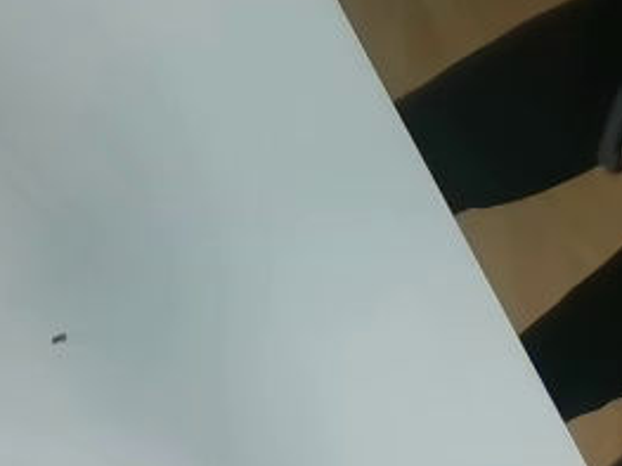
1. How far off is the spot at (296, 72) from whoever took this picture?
644 mm.
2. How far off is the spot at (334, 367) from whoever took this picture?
568 mm.
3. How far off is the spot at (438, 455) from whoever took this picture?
601 mm.
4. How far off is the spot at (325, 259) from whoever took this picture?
596 mm.
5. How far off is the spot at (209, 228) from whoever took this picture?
542 mm.
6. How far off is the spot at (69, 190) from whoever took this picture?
488 mm.
